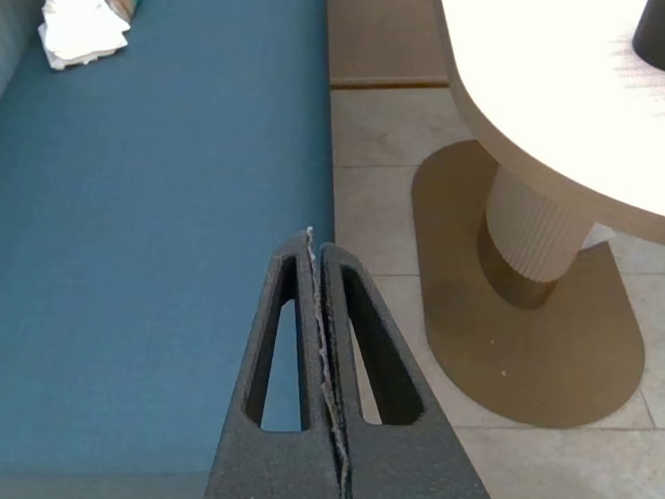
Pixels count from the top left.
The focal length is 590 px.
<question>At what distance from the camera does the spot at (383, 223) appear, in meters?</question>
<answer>Approximately 1.380m.</answer>
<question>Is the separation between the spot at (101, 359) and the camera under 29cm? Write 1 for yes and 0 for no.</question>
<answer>0</answer>
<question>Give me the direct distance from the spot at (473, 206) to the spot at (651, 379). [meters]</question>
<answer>Approximately 0.482m.</answer>
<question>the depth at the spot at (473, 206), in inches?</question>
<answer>Approximately 52.9in.</answer>
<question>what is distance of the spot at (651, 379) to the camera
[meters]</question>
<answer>Approximately 1.094m.</answer>
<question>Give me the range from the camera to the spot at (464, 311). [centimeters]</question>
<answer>Approximately 117.2cm.</answer>
